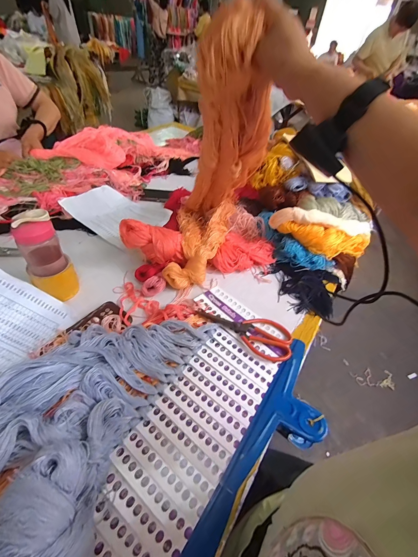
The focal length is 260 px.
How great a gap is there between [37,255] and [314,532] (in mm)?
553

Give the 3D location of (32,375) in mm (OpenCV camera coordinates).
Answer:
(-268, 148, 389)

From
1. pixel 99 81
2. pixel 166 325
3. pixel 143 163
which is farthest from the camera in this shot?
pixel 99 81

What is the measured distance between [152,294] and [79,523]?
1.258 feet

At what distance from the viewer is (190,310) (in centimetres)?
55.7

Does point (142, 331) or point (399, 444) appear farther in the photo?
point (142, 331)

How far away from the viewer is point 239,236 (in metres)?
0.722

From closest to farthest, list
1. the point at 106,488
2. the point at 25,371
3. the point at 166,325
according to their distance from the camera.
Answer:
the point at 106,488 → the point at 25,371 → the point at 166,325

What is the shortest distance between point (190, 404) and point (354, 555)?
0.922 feet

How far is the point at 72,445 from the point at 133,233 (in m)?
0.402

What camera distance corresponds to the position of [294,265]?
0.694 m

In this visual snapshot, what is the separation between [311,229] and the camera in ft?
2.149

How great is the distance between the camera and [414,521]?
0.171m

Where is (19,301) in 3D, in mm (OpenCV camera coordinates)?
(-366, 44, 496)

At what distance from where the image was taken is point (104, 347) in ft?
1.441

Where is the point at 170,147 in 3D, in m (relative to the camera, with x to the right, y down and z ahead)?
(-0.179, -0.612, 1.198)

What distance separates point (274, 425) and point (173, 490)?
17.7cm

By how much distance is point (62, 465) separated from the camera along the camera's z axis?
0.955 feet

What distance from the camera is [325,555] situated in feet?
0.632

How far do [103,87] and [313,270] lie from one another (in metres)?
2.236

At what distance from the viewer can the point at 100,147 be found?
3.062ft

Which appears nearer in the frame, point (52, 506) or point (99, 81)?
point (52, 506)
